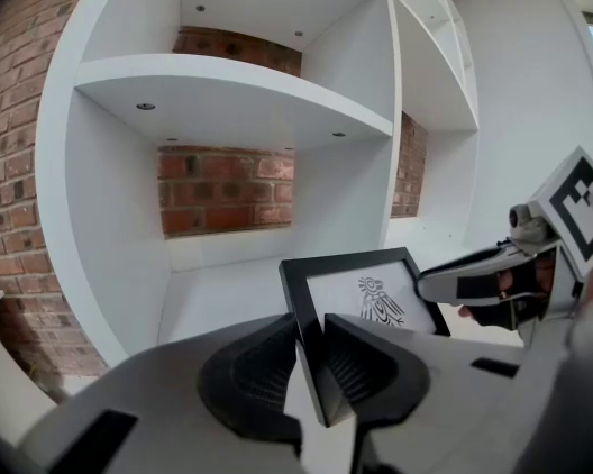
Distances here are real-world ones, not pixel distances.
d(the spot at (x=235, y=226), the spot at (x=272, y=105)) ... 13.4 inches
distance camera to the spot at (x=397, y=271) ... 5.7 inches
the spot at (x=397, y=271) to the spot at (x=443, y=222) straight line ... 29.2 inches
